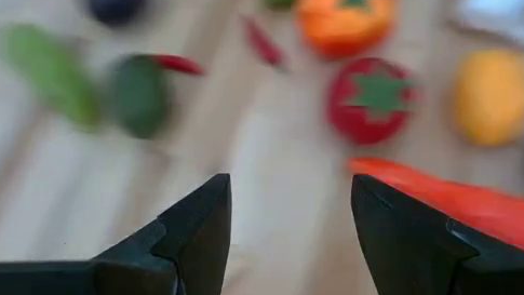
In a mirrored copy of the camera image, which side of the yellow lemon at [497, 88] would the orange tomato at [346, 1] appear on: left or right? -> right
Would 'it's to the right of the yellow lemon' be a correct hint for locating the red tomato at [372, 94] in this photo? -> no
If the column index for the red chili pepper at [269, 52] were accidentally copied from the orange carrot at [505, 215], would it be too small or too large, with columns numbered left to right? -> too large
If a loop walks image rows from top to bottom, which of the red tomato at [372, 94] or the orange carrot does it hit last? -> the orange carrot
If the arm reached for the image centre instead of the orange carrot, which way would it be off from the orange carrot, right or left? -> left
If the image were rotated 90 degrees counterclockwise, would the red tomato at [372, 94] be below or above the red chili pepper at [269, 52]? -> above
